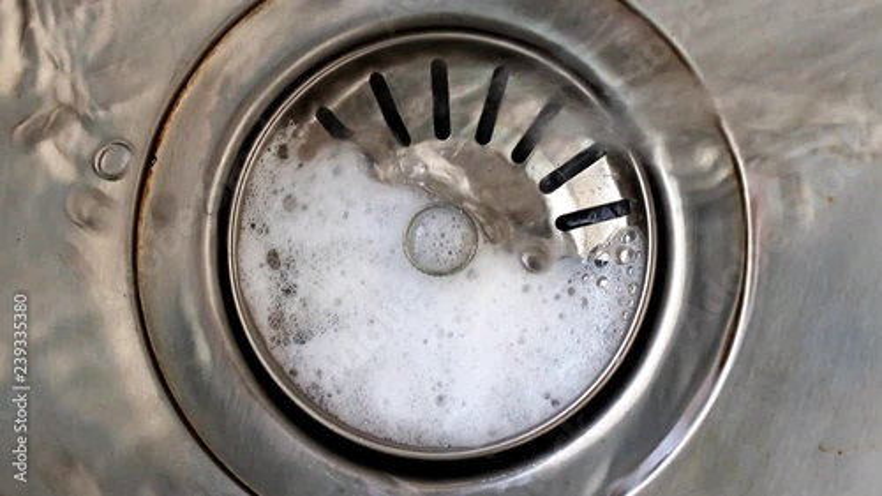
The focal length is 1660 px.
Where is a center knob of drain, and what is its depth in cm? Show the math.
Pixel: (440, 240)
Endpoints: (404, 253), (477, 228)
Span in the image = √((477 - 404)² + (253 - 228)²) = 77 px
Real span ≈ 1.4 cm
Depth = focal length · real span / span in the image = 1660 · 1.4 / 77 = 30.2 cm
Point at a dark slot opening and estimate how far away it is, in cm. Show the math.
Pixel: (593, 216)
Endpoints: (554, 225), (630, 205)
Span in the image = √((630 - 554)² + (225 - 205)²) = 79 px
Real span ≈ 1.5 cm
Depth = focal length · real span / span in the image = 1660 · 1.5 / 79 = 31.5 cm
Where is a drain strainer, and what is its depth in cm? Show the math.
Pixel: (440, 246)
Endpoints: (404, 37), (475, 454)
Span in the image = √((475 - 404)² + (454 - 37)²) = 423 px
Real span ≈ 7.9 cm
Depth = focal length · real span / span in the image = 1660 · 7.9 / 423 = 31.0 cm
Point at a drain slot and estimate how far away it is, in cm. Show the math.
Pixel: (440, 99)
Endpoints: (436, 59), (443, 138)
Span in the image = √((443 - 436)² + (138 - 59)²) = 79 px
Real span ≈ 1.5 cm
Depth = focal length · real span / span in the image = 1660 · 1.5 / 79 = 31.5 cm
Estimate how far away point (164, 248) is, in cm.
31.1
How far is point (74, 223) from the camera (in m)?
0.312
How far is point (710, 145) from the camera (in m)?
0.300
